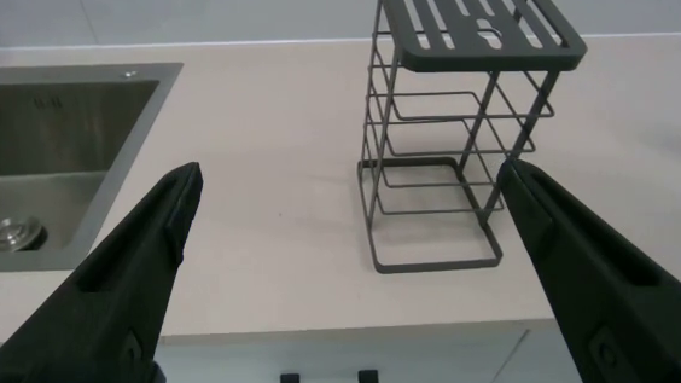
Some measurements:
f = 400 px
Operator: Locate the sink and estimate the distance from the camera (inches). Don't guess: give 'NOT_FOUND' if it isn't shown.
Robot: (13,120), 24in
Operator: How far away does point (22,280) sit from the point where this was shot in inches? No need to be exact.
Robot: Its depth is about 13in.
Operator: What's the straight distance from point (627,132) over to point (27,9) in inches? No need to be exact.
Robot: About 37in apart.
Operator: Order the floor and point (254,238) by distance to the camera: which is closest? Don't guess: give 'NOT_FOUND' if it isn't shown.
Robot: NOT_FOUND
